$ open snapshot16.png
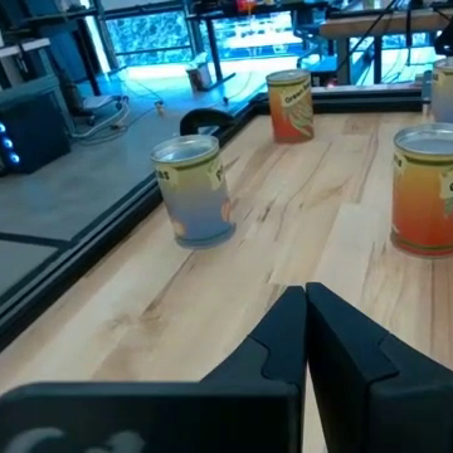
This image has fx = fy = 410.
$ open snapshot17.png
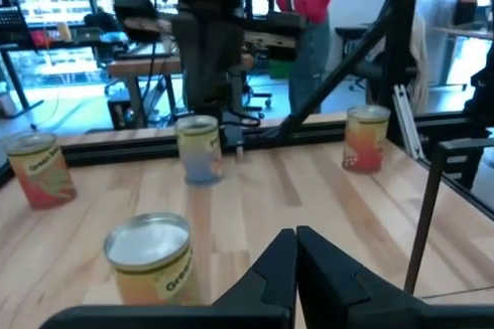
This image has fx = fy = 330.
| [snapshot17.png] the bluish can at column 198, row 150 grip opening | 6.4 cm |
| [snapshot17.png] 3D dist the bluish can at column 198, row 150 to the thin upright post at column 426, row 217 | 35.6 cm |
